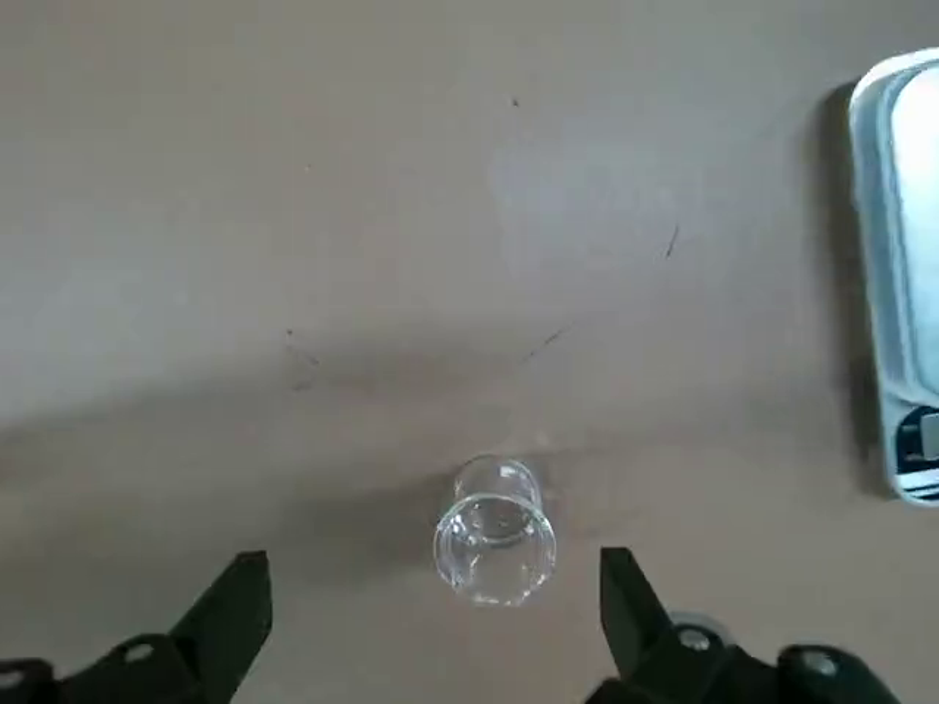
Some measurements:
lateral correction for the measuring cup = Right.
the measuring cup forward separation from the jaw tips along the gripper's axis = 5.2 inches.
